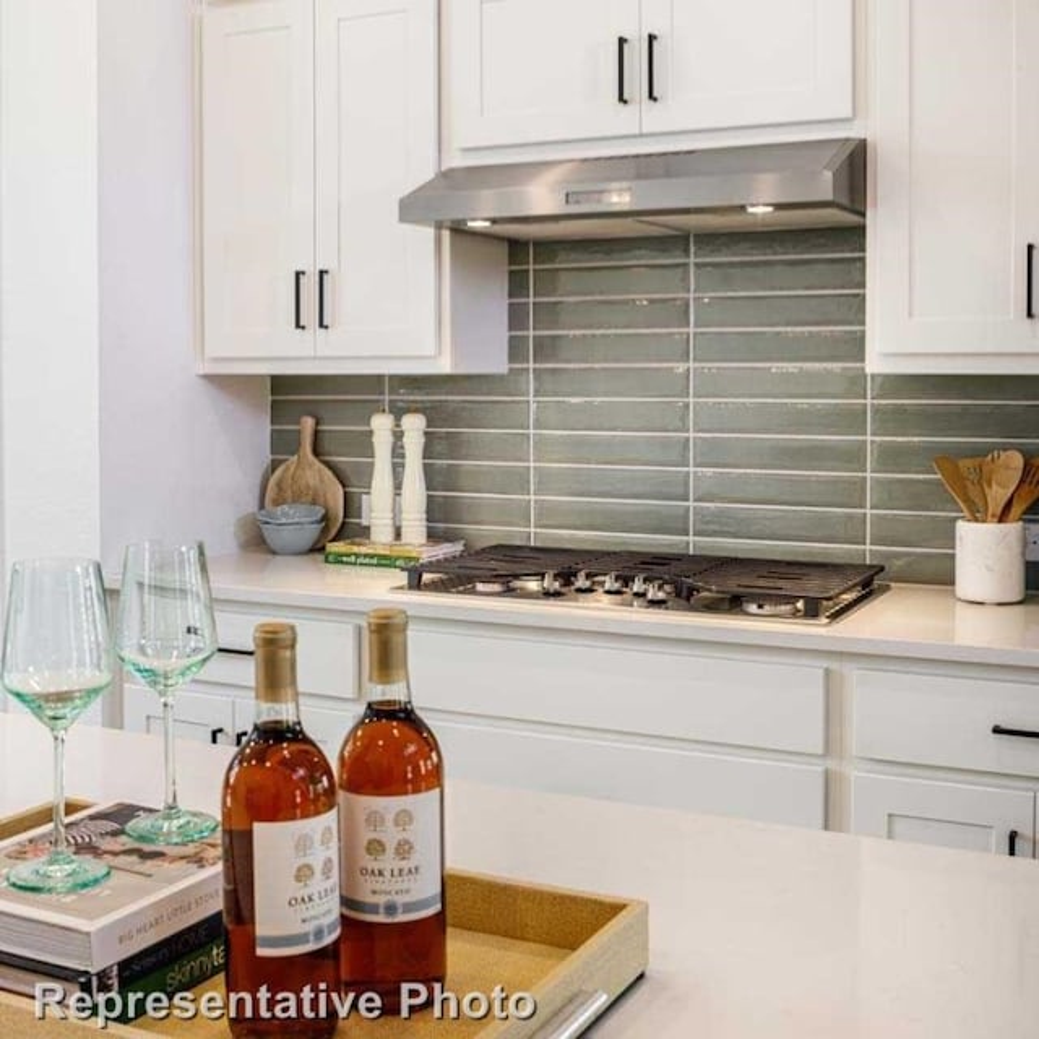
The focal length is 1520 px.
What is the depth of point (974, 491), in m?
2.867
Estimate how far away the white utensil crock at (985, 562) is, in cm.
281.6
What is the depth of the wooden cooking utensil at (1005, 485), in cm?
280.9
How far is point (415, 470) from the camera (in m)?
3.545
